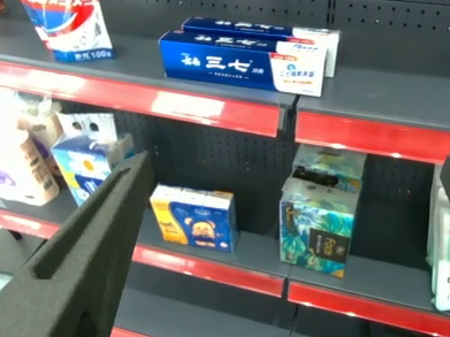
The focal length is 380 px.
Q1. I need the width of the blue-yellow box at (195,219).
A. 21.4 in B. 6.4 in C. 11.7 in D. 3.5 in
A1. B. 6.4 in

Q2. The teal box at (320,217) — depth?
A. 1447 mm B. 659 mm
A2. B. 659 mm

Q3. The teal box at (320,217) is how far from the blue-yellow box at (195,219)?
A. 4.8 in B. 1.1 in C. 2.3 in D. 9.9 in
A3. D. 9.9 in

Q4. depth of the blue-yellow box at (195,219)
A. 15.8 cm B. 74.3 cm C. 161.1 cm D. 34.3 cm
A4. B. 74.3 cm

